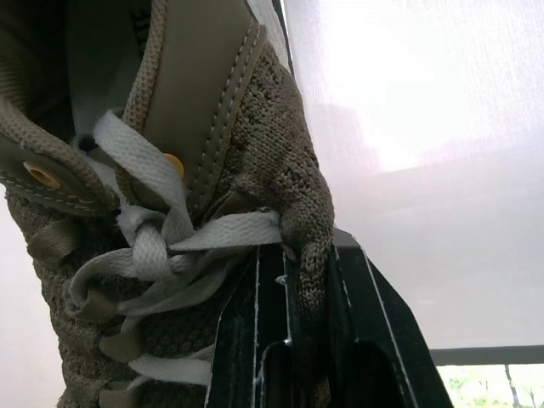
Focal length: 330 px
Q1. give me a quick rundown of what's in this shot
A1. A brown knit shoe with pale grey laces is seen close up with black gripper fingers pinching its side, against a bright white background.

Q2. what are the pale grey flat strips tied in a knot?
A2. Shoelaces

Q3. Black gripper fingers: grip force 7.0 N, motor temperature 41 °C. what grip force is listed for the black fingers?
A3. 7.0 N

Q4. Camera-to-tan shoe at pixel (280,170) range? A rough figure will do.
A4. 8cm

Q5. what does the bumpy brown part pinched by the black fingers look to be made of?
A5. Knit fabric

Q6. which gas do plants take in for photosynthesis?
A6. Carbon dioxide

